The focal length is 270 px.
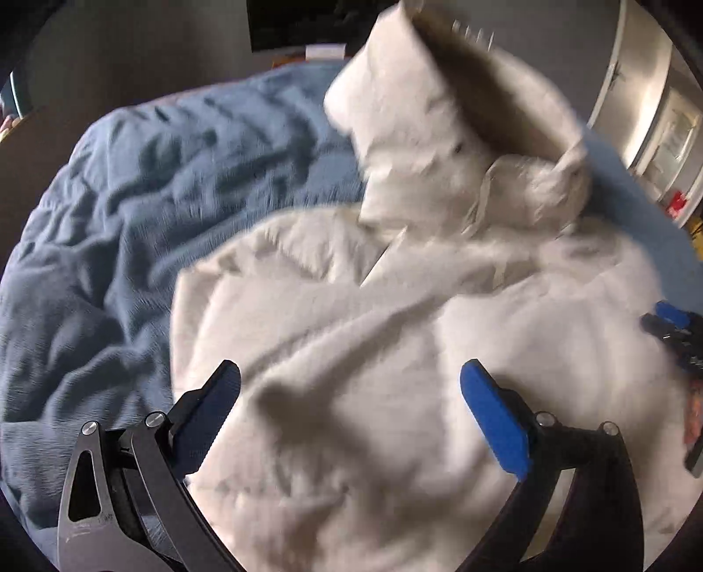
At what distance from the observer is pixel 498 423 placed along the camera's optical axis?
75 mm

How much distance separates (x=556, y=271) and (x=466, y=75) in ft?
0.808

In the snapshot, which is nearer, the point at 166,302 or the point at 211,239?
the point at 166,302

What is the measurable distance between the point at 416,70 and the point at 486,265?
0.176 meters

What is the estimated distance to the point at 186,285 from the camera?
0.184 metres

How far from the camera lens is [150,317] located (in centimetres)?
18.5

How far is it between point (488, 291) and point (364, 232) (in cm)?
11.6

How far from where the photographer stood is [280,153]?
0.949 ft

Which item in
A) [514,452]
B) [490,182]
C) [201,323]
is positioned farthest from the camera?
[490,182]

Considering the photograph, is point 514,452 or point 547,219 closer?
point 514,452

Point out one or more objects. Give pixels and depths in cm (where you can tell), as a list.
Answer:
- white jacket [396,308]
- blue bedspread [132,198]: 24.8 cm

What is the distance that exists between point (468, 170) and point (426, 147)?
0.039 metres

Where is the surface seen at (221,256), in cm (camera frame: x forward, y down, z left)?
(19.9, -2.6, 10.5)

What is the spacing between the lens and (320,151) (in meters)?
0.311

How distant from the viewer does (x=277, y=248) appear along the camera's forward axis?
0.205 m

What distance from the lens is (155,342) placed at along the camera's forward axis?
0.579 feet

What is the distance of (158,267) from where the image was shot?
0.212 metres

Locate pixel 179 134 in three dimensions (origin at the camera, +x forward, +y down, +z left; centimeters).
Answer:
(30.1, -23.6, 26.3)
